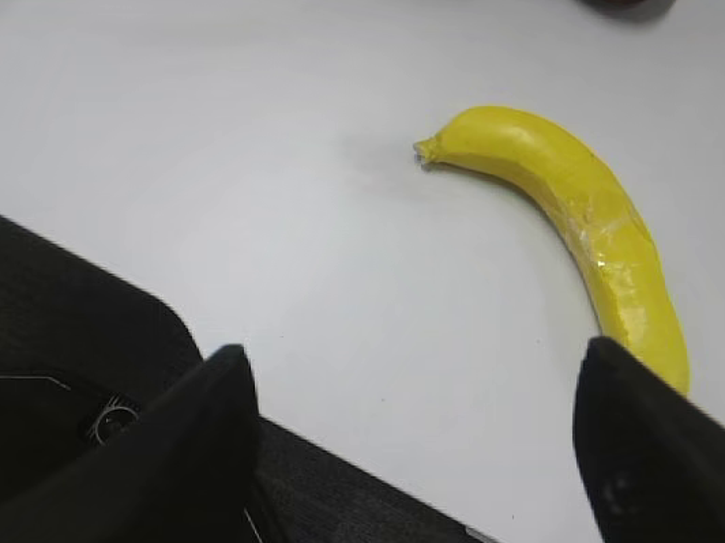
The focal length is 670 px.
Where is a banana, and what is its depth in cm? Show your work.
Location: (511, 146)
Edges: (460, 113), (675, 314)
Span in pixels = sqrt((675 - 460)^2 + (314 - 113)^2) = 294 px
Physical span ≈ 13.2 cm
Distance from the camera = focal length * physical span / span in pixels = 670 * 13.2 / 294 = 30.1 cm
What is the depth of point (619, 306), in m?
0.288
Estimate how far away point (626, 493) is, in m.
0.100
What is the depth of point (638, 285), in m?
0.289
